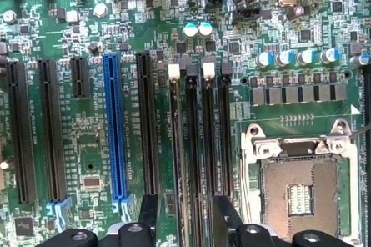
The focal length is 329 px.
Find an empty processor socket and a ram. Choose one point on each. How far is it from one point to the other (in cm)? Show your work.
Empty processor socket: pixel (302, 188), depth ≈ 21.2 cm
Ram: pixel (179, 164), depth ≈ 21.1 cm
Difference across the image ≈ 8.2 cm
Depth difference = 21.2 - 21.1 = 0.1 cm
Total distance = sqrt(difference across the image^2 + depth difference^2) = sqrt(8.2^2 + 0.1^2) = 8.2 cm
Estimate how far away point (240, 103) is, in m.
0.210
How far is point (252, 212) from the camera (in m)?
0.213
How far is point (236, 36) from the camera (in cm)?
20.8
